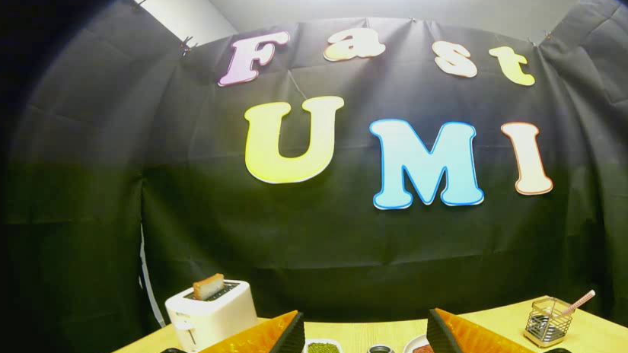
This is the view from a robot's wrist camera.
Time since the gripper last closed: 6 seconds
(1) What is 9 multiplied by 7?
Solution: 63
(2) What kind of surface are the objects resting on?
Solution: A light wooden tabletop
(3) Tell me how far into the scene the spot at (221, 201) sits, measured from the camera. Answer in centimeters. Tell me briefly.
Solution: Depth: 72.4cm.
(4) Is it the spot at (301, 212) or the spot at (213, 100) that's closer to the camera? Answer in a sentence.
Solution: The spot at (301, 212) is closest.
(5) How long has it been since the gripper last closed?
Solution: It has been 6 seconds since the gripper last closed.
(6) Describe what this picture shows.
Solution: A gripper's two orange and black fingers reach over a table holding a toaster with bread, small dishes of food and a wire basket, in front of a black backdrop with colourful letters.
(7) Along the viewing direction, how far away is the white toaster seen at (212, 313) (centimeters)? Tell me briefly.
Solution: Roughly 33.4cm from the viewpoint.
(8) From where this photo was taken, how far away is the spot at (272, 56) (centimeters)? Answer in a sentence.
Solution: The spot at (272, 56) sits about 90.5cm away.
